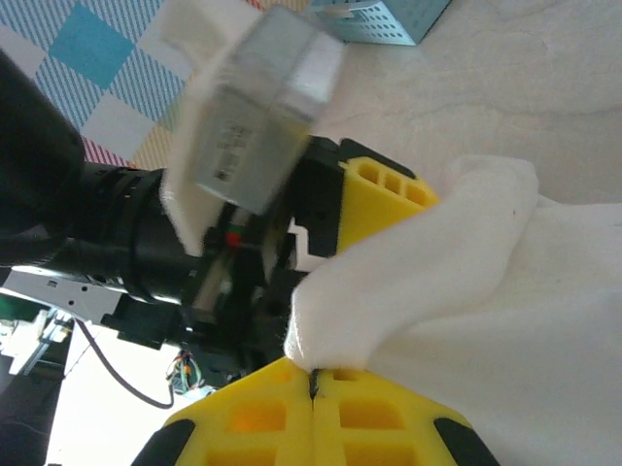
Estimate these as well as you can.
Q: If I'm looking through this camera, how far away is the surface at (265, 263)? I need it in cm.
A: About 14.2 cm
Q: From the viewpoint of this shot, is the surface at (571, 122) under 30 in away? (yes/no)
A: Yes
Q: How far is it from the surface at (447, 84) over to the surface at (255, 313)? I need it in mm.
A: About 380 mm
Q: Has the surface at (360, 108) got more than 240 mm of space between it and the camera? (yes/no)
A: Yes
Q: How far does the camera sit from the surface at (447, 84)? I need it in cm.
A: About 41.8 cm
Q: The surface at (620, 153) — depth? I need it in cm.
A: About 26.3 cm
